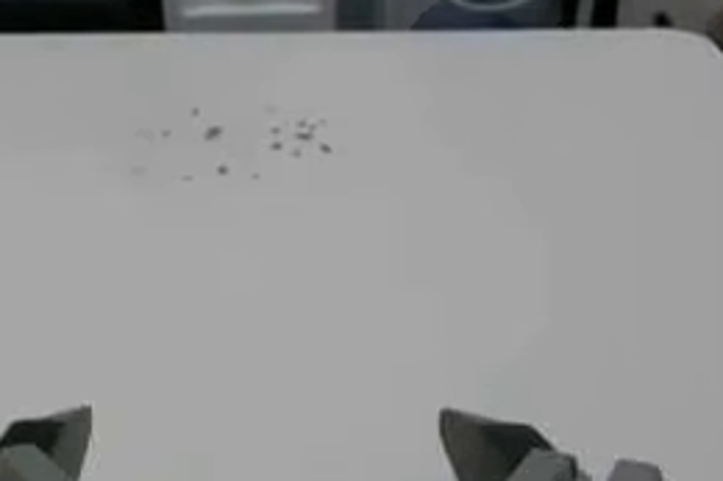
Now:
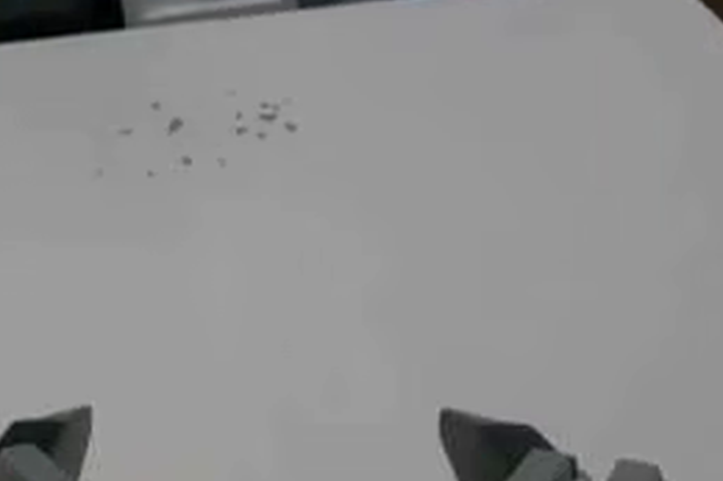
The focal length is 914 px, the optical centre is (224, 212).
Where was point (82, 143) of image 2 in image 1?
[121, 141]
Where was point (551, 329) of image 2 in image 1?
[558, 374]
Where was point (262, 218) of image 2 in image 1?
[290, 234]
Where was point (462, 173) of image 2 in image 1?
[487, 212]
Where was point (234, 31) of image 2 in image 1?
[278, 46]
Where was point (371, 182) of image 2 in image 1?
[398, 211]
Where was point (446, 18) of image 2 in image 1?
[485, 55]
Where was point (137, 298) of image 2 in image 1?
[164, 299]
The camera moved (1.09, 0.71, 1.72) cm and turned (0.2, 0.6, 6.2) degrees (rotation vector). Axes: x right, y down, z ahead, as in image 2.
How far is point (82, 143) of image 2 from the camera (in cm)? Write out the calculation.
Match in image 1: (121, 141)
Lens distortion: small
Without the rotation = (121, 141) rotated by (-0.2, -0.6, -6.2) degrees = (104, 156)
Disparity in x = 104 - 82 = 22 px
Pixels from centre = 104 - 224 = -120 px
Depth = (focal length · move right - pixels from centre · move ahead) / disparity = (914 · 1.09 - (-120) · 1.72) / 22 = (996.26 - (-206.4)) / 22 = 1202.66 / 22 = 54.7 cm
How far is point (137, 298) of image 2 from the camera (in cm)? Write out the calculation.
Match in image 1: (164, 299)
Lens distortion: small
Without the rotation = (164, 299) rotated by (-0.2, -0.6, -6.2) degrees = (164, 309)
Disparity in x = 164 - 137 = 27 px
Pixels from centre = 164 - 224 = -60 px
Depth = (focal length · move right - pixels from centre · move ahead) / disparity = (914 · 1.09 - (-60) · 1.72) / 27 = (996.26 - (-103.2)) / 27 = 1099.46 / 27 = 40.7 cm
